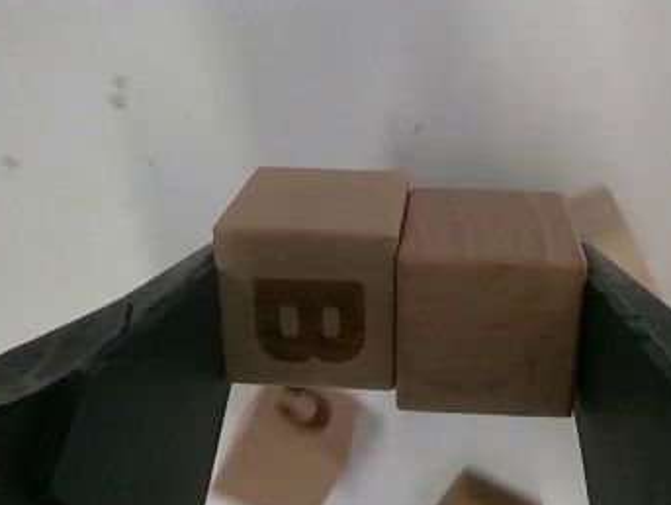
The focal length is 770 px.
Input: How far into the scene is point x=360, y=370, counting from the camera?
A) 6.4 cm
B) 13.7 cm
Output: B
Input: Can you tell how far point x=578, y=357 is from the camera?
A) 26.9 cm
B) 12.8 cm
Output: B
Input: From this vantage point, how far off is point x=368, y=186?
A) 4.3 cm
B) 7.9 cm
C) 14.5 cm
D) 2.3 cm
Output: C
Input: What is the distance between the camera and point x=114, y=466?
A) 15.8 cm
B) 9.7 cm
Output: B
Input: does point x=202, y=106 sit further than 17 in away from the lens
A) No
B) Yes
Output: A
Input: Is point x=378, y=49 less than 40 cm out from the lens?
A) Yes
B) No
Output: A
